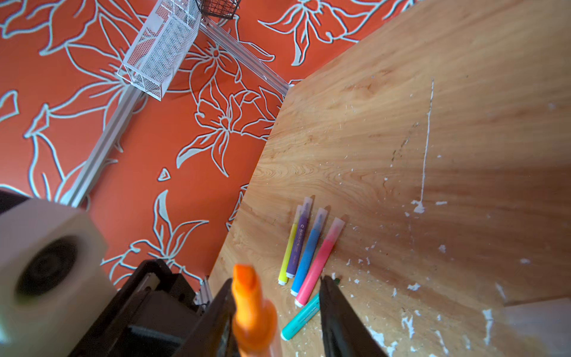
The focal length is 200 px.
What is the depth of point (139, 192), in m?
0.61
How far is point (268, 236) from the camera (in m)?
0.46
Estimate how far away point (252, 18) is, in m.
0.60
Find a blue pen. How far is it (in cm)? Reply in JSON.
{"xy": [322, 213], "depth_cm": 33.2}
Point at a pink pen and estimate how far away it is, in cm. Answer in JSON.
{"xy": [314, 273], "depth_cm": 29.2}
